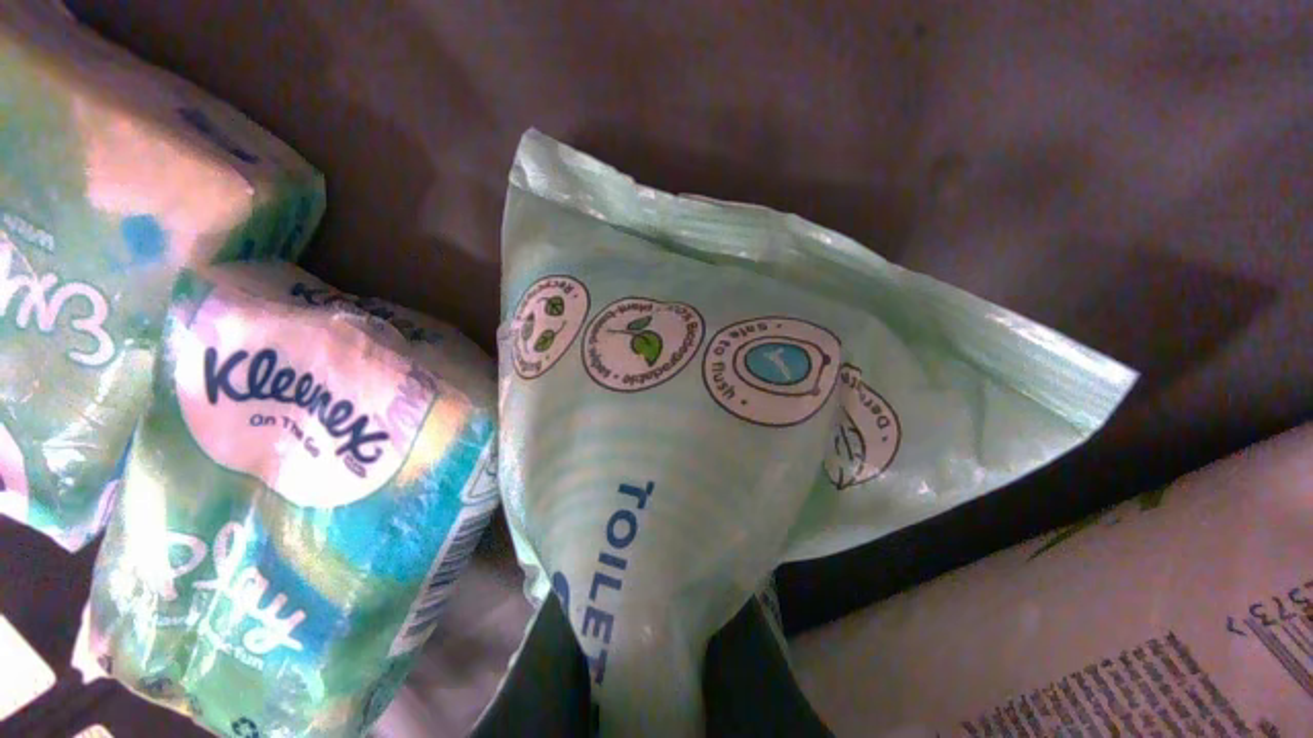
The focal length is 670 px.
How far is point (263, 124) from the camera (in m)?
0.112
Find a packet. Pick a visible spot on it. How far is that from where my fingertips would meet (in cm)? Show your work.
Where the fingertips would meet: pixel (652, 606), depth ≈ 9.5 cm
Packet: pixel (308, 505), depth ≈ 9.6 cm
Ahead = object depth - fingertip depth = 9.6 - 9.5 = 0.1 cm
Right of the fingertips ≈ -5.0 cm
Down from the fingertips ≈ -1.4 cm
Straight-line distance = √(ahead² + right² + down²) = √(0.1² + (-5.0)² + (-1.4)²) = 5.2 cm
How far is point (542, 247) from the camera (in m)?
0.100
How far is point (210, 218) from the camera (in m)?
0.095
